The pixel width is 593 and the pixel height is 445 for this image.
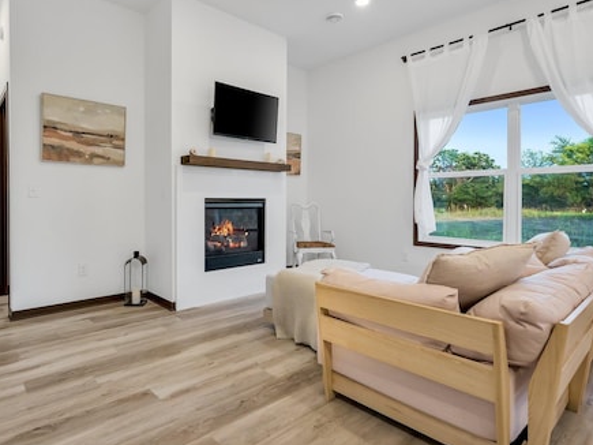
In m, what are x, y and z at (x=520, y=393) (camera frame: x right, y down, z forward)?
(0.86, 0.67, 1.65)

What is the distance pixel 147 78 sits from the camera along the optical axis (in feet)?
12.2

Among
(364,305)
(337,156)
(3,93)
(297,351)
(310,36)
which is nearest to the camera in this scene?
(364,305)

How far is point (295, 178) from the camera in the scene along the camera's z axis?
5634 millimetres

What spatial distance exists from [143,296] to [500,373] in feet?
11.0

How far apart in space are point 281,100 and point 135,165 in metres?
1.90

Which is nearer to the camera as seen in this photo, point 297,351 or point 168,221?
point 297,351

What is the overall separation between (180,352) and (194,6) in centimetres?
324

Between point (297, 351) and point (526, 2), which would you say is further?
point (526, 2)

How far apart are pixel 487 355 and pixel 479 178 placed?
3262 millimetres

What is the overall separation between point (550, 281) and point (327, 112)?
161 inches

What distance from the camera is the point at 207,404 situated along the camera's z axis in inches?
78.4

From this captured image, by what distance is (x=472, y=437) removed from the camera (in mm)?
1671

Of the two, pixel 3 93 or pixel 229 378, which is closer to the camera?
pixel 229 378

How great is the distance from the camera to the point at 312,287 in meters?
2.76

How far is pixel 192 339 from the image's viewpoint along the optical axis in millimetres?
2846

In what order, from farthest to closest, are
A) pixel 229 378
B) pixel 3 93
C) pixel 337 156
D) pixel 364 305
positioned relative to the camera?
1. pixel 337 156
2. pixel 3 93
3. pixel 229 378
4. pixel 364 305

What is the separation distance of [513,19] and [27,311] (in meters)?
5.38

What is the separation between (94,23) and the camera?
3334mm

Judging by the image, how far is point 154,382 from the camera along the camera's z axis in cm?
217

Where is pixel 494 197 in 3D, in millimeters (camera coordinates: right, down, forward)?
(2062, -289, 4247)

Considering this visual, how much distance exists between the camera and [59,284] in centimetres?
329

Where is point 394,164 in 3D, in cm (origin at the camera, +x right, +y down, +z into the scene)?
(118, -74, 476)
